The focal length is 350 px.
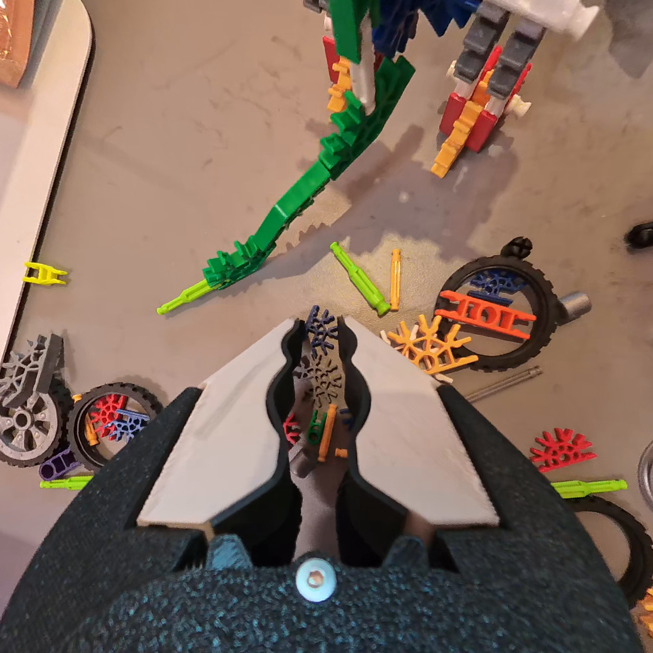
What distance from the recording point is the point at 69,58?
17.8cm

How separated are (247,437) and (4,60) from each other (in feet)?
0.730

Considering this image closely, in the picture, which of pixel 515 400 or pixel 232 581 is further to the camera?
pixel 515 400

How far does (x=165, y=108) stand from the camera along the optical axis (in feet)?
0.570

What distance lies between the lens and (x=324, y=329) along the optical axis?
15.2 centimetres

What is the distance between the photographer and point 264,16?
0.172 meters

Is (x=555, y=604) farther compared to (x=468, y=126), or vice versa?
(x=468, y=126)

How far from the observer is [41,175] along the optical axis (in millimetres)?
175

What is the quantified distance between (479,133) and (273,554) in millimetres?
194

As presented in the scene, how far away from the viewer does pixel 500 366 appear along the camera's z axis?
0.138 m

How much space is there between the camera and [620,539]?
131 mm

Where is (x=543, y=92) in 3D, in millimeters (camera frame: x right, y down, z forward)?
(89, -93, 153)

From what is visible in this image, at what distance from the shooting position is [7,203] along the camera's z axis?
176 mm

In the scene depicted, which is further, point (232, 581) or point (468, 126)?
point (468, 126)

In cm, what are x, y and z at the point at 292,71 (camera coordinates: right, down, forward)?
(-1.5, -11.2, 16.8)

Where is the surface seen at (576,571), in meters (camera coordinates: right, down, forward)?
(0.040, 0.040, 0.052)

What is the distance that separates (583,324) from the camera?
5.58 inches

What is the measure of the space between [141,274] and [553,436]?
19.6cm

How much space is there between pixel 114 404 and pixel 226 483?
122 millimetres

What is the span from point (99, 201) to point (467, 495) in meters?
0.198

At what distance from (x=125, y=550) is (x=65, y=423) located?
0.459 ft
